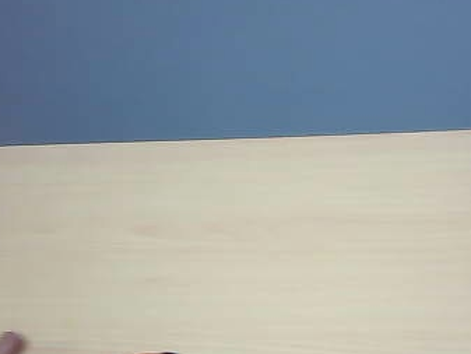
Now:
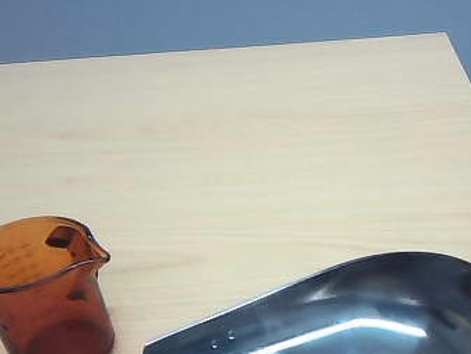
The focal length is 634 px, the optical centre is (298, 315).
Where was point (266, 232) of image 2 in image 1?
[314, 344]
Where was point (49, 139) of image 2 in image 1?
[128, 234]
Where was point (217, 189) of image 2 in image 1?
[273, 296]
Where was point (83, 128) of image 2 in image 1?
[155, 223]
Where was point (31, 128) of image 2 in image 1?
[111, 220]
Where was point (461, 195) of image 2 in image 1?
out of view
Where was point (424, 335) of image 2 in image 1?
out of view
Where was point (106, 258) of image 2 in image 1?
out of view
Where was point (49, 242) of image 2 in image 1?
out of view
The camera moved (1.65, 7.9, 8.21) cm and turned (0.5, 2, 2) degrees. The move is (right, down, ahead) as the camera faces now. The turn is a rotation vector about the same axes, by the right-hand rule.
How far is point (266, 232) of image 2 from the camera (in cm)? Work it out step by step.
Same point in image 1: (314, 344)
Lens distortion: small
With the camera's turn undone = (314, 344) rotated by (-0.5, -2, -2) degrees = (293, 349)
Parallax in y = 349 - 232 = 117 px
Pixels from centre = 349 - 315 = 34 px
Depth = (focal length · move down - pixels from centre · move ahead) / parallax = (634 · 7.9 - 34 · 8.21) / 117 = (5008.6 - 279.14) / 117 = 4729.46 / 117 = 40.4 cm
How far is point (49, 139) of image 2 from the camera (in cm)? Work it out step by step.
Same point in image 1: (128, 234)
Lens distortion: small
With the camera's turn undone = (128, 234) rotated by (-0.5, -2, -2) degrees = (102, 245)
Parallax in y = 245 - 139 = 106 px
Pixels from centre = 245 - 315 = -70 px
Depth = (focal length · move down - pixels from centre · move ahead) / parallax = (634 · 7.9 - (-70) · 8.21) / 106 = (5008.6 - (-574.7)) / 106 = 5583.3 / 106 = 52.7 cm
